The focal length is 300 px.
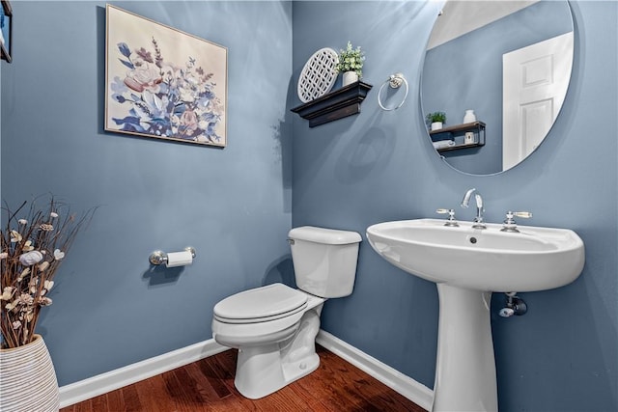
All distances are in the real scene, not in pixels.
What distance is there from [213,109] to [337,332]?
4.85 ft

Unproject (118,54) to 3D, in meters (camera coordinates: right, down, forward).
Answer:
(-0.89, -0.71, 1.38)

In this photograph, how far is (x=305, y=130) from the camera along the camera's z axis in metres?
1.94

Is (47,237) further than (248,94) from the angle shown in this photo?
No

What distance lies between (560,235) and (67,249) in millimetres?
1849

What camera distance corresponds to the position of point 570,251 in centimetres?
69

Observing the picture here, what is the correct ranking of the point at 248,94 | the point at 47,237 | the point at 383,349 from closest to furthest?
the point at 47,237
the point at 383,349
the point at 248,94

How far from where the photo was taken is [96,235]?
137 cm

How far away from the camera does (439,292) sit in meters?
1.02

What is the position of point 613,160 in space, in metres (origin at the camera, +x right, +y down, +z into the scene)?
(0.87, -0.13, 0.84)

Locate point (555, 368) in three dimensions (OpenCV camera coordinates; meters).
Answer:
(0.80, 0.53, 0.96)

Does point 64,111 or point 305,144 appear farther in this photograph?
point 305,144

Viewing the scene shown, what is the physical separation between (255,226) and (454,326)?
4.12ft

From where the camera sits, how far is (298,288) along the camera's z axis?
5.68 feet

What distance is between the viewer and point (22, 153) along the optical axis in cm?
121

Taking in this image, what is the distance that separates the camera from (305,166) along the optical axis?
1941 mm

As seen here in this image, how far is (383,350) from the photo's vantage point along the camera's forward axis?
148 centimetres

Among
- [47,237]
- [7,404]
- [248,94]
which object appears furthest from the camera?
[248,94]

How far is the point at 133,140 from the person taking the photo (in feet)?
4.78

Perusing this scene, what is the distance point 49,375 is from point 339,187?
1454mm

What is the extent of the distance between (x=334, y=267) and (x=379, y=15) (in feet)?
4.24

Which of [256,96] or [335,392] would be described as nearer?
[335,392]

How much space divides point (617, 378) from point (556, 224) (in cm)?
46
